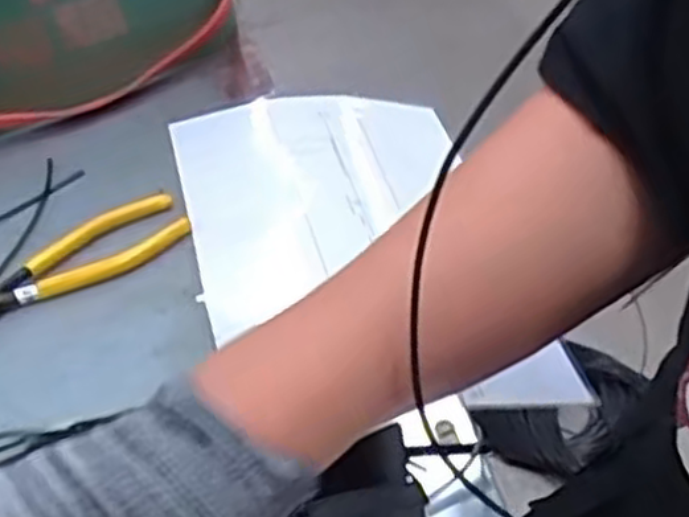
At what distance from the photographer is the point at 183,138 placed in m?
0.661

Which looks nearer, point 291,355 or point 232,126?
point 291,355

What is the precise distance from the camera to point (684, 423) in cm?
33.0

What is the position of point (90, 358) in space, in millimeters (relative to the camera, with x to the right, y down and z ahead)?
(-145, 58, 528)

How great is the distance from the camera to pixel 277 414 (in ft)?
0.911

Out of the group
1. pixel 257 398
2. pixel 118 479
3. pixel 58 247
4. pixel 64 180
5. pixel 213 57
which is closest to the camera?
pixel 118 479

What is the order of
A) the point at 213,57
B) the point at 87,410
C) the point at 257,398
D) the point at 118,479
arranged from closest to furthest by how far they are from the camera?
1. the point at 118,479
2. the point at 257,398
3. the point at 87,410
4. the point at 213,57

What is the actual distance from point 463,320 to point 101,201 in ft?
1.150

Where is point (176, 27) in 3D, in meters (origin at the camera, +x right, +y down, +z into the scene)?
(-0.134, -0.185, 0.738)

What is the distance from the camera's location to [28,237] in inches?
23.56

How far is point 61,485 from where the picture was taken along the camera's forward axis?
0.243 m

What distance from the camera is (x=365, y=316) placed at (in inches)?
11.69

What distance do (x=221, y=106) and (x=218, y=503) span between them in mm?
469

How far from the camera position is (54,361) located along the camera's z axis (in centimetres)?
52.8

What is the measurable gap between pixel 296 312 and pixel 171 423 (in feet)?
0.230

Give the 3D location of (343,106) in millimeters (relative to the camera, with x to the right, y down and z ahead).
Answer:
(-1, -115, 697)

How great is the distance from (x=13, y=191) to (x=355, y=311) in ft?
1.355

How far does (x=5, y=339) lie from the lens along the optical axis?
0.542m

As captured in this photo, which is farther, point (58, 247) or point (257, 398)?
point (58, 247)

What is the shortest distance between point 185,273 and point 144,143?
0.138 metres

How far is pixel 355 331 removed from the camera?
0.292m

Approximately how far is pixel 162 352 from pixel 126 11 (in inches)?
11.74

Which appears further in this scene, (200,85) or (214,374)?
(200,85)
